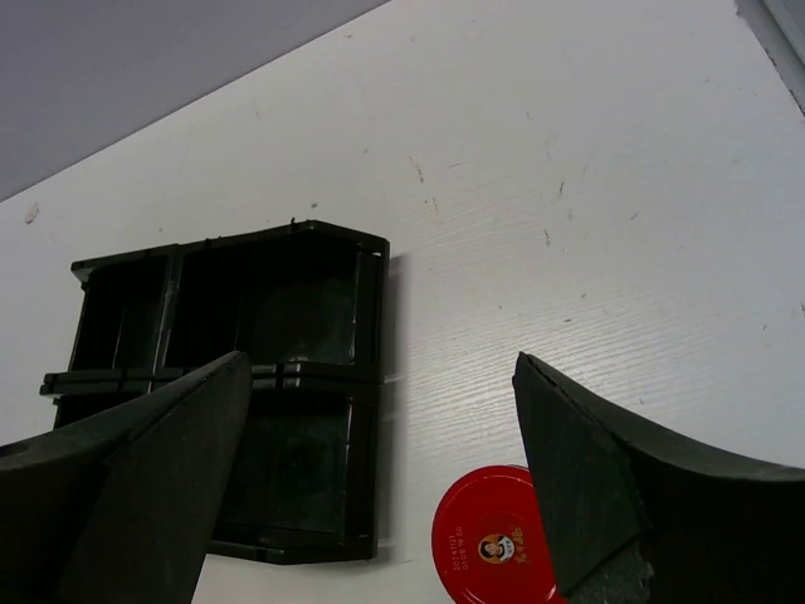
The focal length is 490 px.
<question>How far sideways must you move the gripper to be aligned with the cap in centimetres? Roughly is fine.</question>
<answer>Right: 4 centimetres.</answer>
